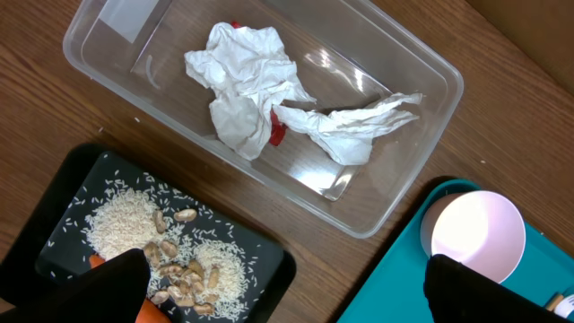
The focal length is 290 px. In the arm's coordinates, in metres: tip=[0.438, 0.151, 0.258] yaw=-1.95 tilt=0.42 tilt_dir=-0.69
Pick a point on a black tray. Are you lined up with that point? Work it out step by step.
Black tray: at (58, 263)
Going straight down, the gripper lands at: (259, 181)
Offset right in the picture: about -0.228 m
Offset up in the picture: about -0.097 m
Picture right, in the arm's axes = (cos(yaw), sin(yaw)) = (cos(-1.95), sin(-1.95)) = (-0.370, -0.929)
Picture up, in the arm's axes = (-sin(yaw), cos(yaw)) = (0.929, -0.370)
Move = offset right * picture right + offset up * picture up = -0.228 * (-0.370, -0.929) + (-0.097) * (0.929, -0.370) = (-0.006, 0.248) m
Target = tip + move = (0.438, 0.151) + (-0.006, 0.248) = (0.432, 0.399) m
Distance to move = sqrt((-0.006)^2 + 0.248^2) = 0.248 m
Lined up (within 0.02 m)? 0.248 >= 0.02, so no
